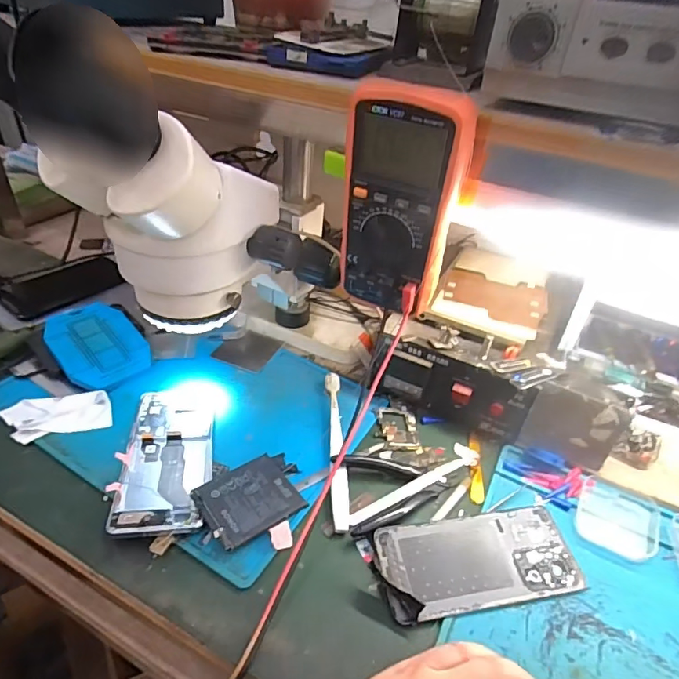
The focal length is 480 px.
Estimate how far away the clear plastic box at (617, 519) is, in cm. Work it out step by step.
Opposite edges: (576, 504), (659, 538)
True span: about 8.0 cm
Apparent span = sqrt((659 - 576)^2 + (538 - 504)^2) = 90 px
Distance = focal length * true span / apparent span = 480 * 8.0 / 90 = 42.7 cm
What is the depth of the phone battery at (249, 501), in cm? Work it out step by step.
Opposite edges: (205, 523), (296, 468)
True span: about 9.1 cm
Apparent span = sqrt((296 - 205)^2 + (523 - 468)^2) = 106 px
Distance = focal length * true span / apparent span = 480 * 9.1 / 106 = 41.2 cm
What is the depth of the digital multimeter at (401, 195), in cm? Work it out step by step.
Opposite edges: (419, 84), (381, 309)
True span: about 18.6 cm
Apparent span = sqrt((419 - 381)^2 + (309 - 84)^2) = 228 px
Distance = focal length * true span / apparent span = 480 * 18.6 / 228 = 39.2 cm
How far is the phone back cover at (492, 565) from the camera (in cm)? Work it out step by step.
Opposite edges: (380, 580), (565, 543)
True span: about 15.2 cm
Apparent span = sqrt((565 - 380)^2 + (580 - 543)^2) = 189 px
Distance = focal length * true span / apparent span = 480 * 15.2 / 189 = 38.6 cm
